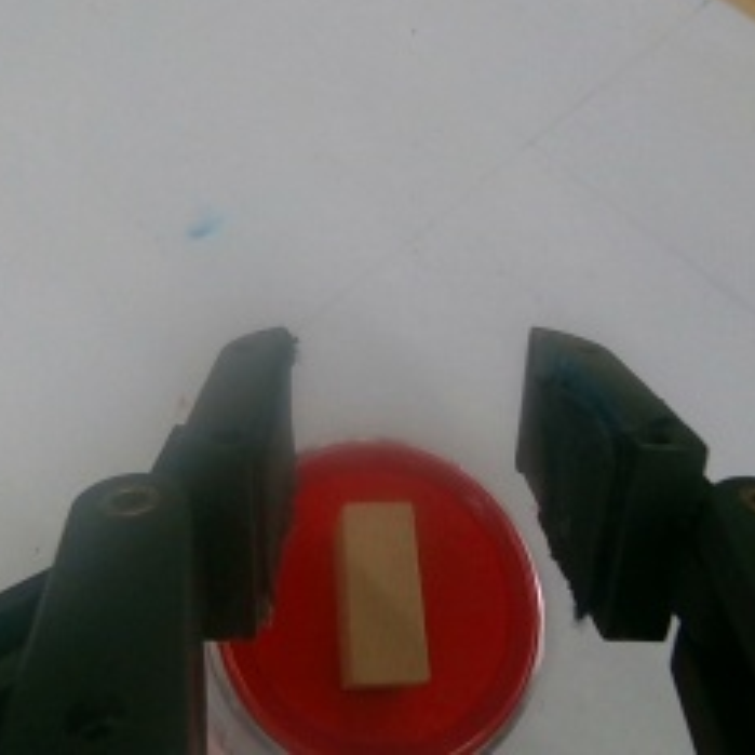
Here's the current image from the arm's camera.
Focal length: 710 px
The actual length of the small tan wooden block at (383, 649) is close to 3.5 cm.
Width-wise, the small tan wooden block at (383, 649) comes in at 1.6 cm.
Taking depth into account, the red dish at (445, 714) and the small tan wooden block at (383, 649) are 3.1 cm apart.
